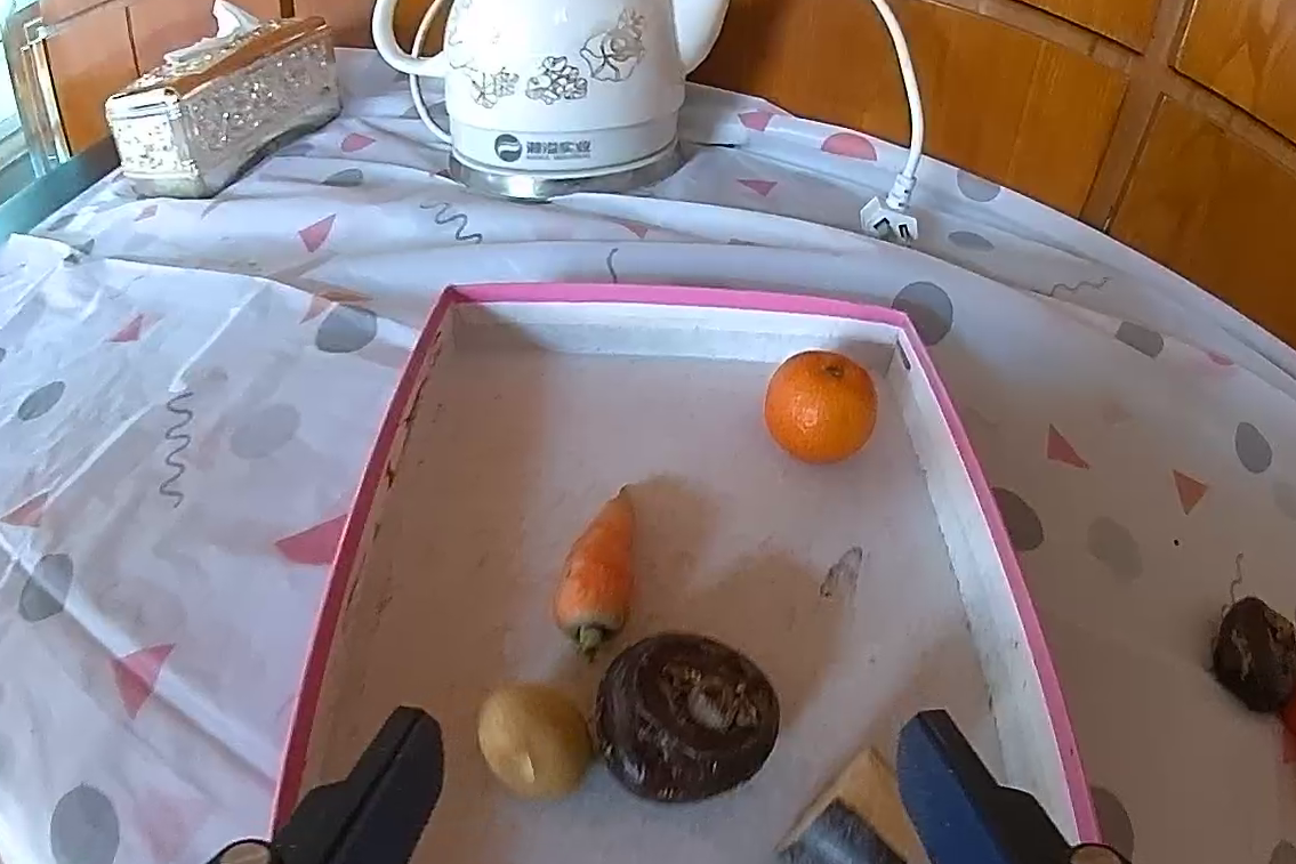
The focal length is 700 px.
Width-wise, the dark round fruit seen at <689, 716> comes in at 4.5 cm.
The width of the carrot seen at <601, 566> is 1.9 cm.
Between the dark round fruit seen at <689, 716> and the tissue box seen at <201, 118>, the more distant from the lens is the tissue box.
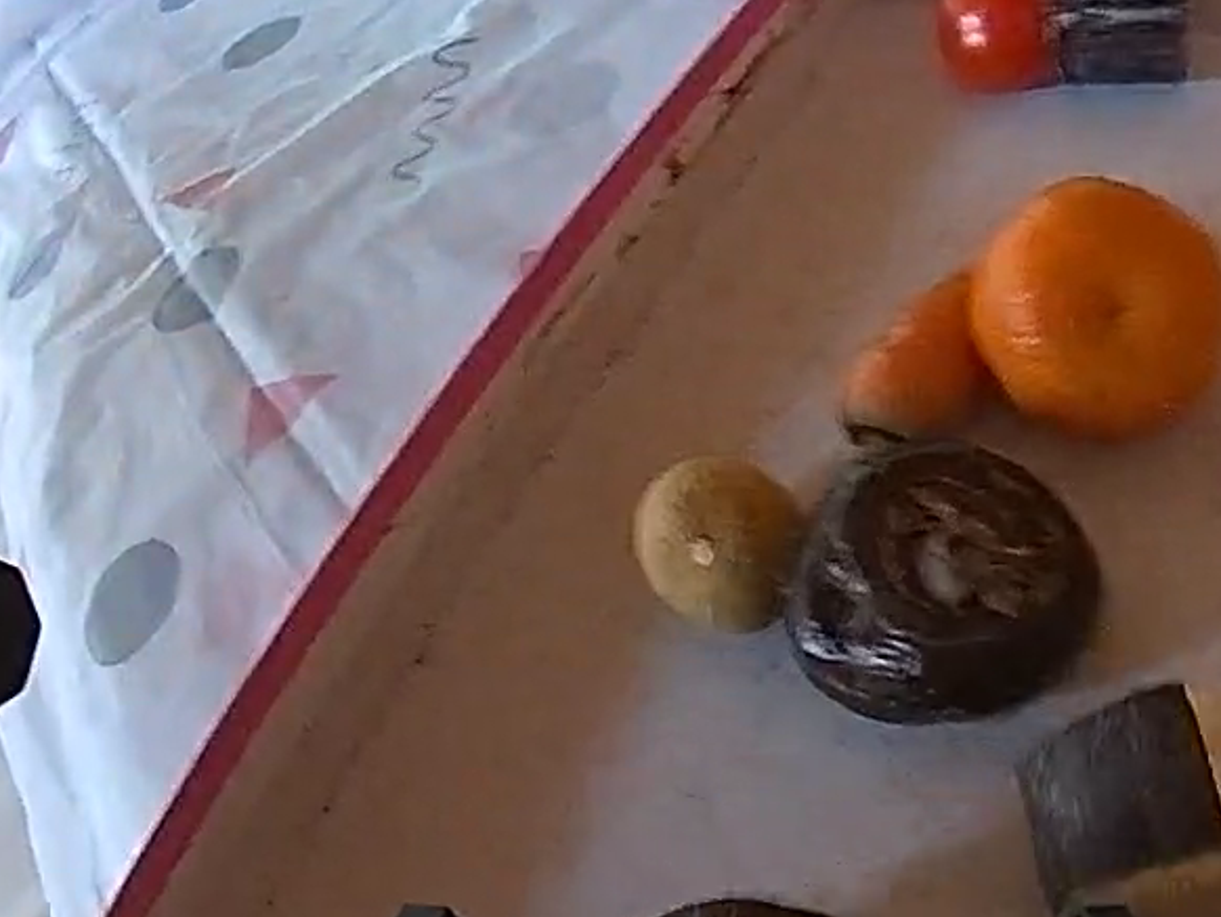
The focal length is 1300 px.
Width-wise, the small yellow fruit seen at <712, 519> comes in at 2.6 cm.
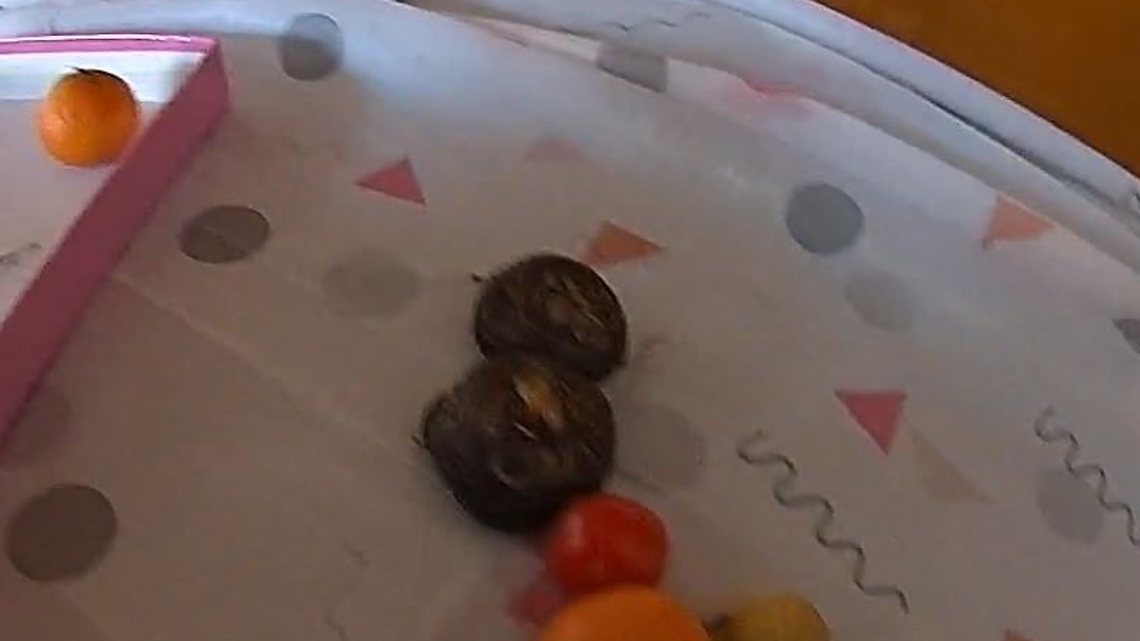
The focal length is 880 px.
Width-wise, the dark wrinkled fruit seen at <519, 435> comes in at 4.7 cm.
